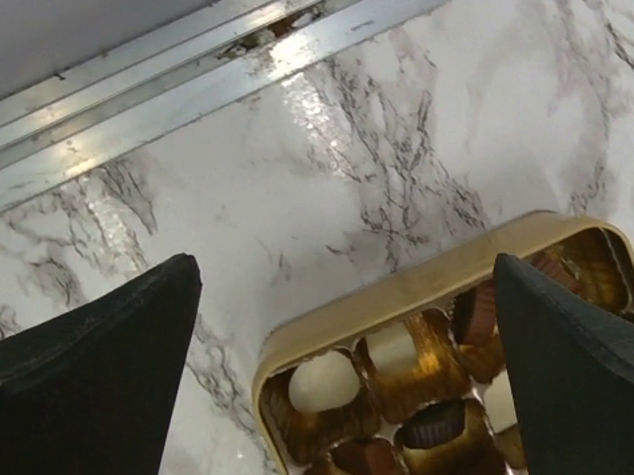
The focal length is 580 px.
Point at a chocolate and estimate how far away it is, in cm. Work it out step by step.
Position in the image: (435, 426)
Endpoints: (401, 435), (464, 417)
Apparent size = √((464 - 401)² + (435 - 417)²) = 66 px
Real size ≈ 3.0 cm
Depth = focal length · real size / apparent size = 580 · 3.0 / 66 = 26.4 cm
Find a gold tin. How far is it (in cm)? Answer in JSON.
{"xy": [349, 459], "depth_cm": 25.3}
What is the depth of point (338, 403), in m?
0.27
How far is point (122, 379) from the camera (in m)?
0.10
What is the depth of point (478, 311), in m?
0.28
